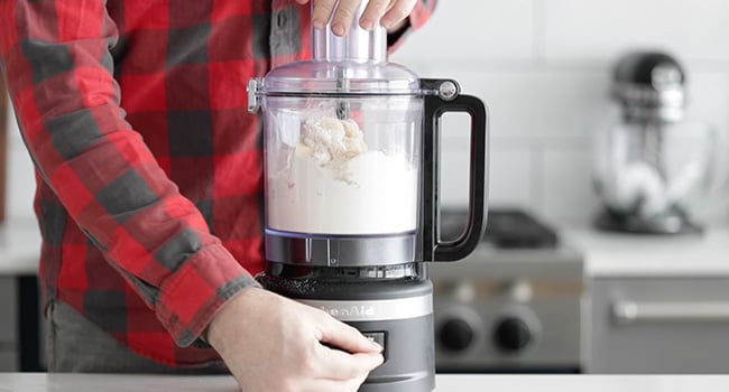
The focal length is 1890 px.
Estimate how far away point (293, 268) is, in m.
2.126
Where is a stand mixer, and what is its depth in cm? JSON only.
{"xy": [655, 152], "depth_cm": 361.1}
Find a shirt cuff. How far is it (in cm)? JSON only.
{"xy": [200, 292], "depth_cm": 202.5}
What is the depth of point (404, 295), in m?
2.102
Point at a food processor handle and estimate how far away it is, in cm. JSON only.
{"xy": [432, 169], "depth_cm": 213.8}
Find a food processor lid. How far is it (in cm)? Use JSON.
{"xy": [340, 78], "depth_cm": 211.6}
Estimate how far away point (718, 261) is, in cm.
330.3
